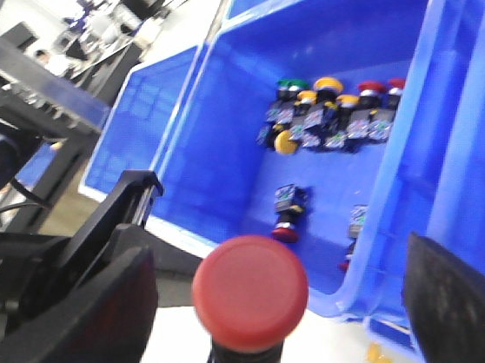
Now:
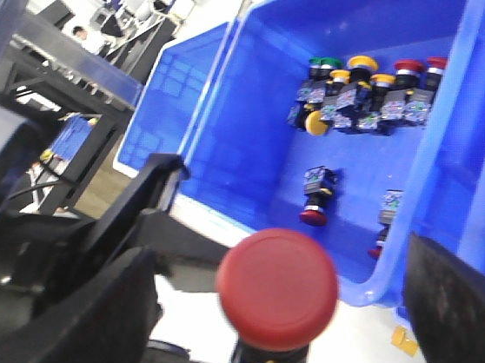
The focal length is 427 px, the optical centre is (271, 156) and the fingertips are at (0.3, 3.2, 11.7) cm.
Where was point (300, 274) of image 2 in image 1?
[274, 276]
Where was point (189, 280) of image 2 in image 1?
[164, 293]
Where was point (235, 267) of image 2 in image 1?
[212, 271]
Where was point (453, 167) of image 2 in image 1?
[413, 180]
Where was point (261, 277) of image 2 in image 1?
[237, 280]
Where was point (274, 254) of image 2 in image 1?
[249, 257]
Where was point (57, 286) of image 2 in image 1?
[32, 302]
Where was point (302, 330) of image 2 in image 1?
[274, 329]
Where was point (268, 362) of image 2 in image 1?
out of view
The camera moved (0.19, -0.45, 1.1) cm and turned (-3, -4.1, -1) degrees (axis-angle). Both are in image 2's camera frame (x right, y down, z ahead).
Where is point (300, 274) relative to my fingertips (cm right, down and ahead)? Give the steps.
Same point in image 1: (274, 276)
Lens distortion: small
Without the rotation = (274, 276) rotated by (3, 4.1, 1) degrees = (303, 253)
Shift in y = 253 - 274 = -21 px
Pixels from centre = 253 - 156 = 97 px
Depth = (focal length · move down - pixels from centre · move ahead) / shift = (427 · (-0.45) - 97 · 1.1) / (-21) = (-192.15 - 106.7) / (-21) = -298.85 / (-21) = 14.2 cm
Right of the camera = (x - centre x) · depth / focal length = (300 - 271) · 14.2 / 427 = 1.0 cm
Down from the camera = (y - centre y) · depth / focal length = (274 - 156) · 14.2 / 427 = 3.9 cm
Offset = (right, down, depth) - fingertips = (1.0, 3.9, 14.2) - (0.3, 3.2, 11.7) = (0.7, 0.7, 2.5) cm
Between the fingers? no
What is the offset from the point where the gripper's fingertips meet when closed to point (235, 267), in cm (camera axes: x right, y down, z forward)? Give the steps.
Same point in image 1: (212, 271)
Lens distortion: small
Without the rotation = (212, 271) rotated by (3, 4.1, 1) degrees = (242, 246)
Shift in y = 246 - 267 = -21 px
Pixels from centre = 246 - 156 = 90 px
Depth = (focal length · move down - pixels from centre · move ahead) / shift = (427 · (-0.45) - 90 · 1.1) / (-21) = (-192.15 - 99) / (-21) = -291.15 / (-21) = 13.9 cm
Right of the camera = (x - centre x) · depth / focal length = (235 - 271) · 13.9 / 427 = -1.2 cm
Down from the camera = (y - centre y) · depth / focal length = (267 - 156) · 13.9 / 427 = 3.6 cm
Offset = (right, down, depth) - fingertips = (-1.2, 3.6, 13.9) - (0.3, 3.2, 11.7) = (-1.5, 0.4, 2.2) cm
Between the fingers? no
